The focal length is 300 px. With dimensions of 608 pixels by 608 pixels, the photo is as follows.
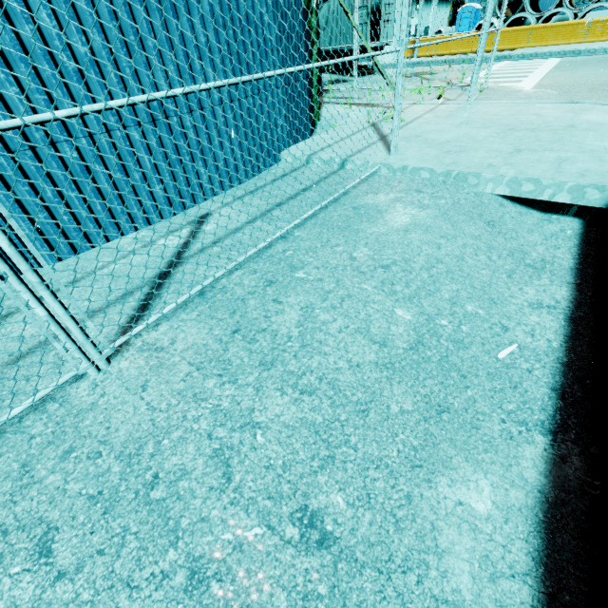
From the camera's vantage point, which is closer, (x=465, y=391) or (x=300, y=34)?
(x=465, y=391)

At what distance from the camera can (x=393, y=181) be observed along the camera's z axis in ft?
14.7

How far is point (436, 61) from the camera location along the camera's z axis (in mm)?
19719

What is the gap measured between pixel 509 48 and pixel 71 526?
30.9m

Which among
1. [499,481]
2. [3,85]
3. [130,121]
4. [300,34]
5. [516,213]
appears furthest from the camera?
[300,34]

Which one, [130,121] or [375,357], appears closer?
[375,357]

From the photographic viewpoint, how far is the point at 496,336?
2.49 m

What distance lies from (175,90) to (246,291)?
60.1 inches

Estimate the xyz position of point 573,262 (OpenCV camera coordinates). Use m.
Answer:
(2.79, -0.43, 3.15)

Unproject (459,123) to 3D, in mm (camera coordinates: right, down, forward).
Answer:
(3149, -3650, 6164)

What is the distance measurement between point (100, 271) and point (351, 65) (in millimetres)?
26077

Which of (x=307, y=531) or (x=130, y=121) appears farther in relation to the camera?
(x=130, y=121)

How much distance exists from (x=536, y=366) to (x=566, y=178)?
2.80 m

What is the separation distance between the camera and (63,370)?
7.32ft

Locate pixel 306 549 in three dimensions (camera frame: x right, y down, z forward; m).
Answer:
(0.01, 1.14, 1.41)

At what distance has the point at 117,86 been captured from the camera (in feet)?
10.7

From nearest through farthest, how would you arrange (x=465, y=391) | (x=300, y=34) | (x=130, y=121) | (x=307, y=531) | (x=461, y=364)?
(x=307, y=531), (x=465, y=391), (x=461, y=364), (x=130, y=121), (x=300, y=34)

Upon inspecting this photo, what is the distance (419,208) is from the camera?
372 cm

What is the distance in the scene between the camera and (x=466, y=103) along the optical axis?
7664 millimetres

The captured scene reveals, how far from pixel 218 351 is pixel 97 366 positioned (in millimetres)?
850

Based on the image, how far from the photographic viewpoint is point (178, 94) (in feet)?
6.57

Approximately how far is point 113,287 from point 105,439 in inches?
67.8

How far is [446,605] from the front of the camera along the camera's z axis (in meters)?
1.31
